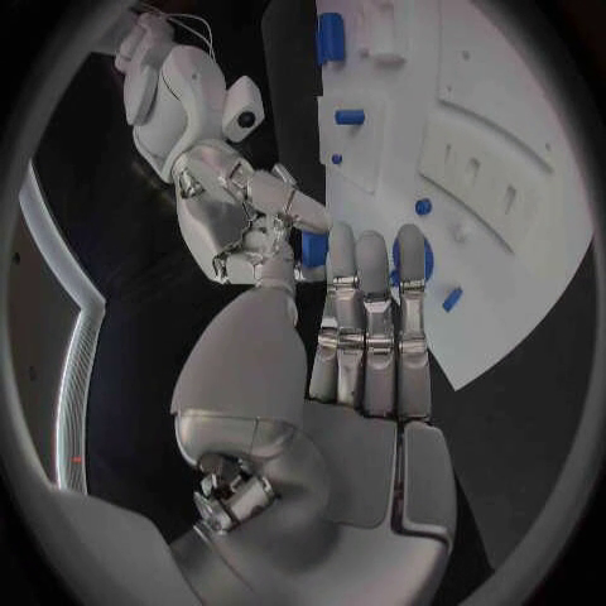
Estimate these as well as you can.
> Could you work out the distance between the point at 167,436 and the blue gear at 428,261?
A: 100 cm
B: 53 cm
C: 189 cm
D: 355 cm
A
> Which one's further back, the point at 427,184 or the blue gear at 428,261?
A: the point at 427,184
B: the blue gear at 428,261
B
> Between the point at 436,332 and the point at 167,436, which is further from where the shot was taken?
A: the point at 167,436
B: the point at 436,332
A
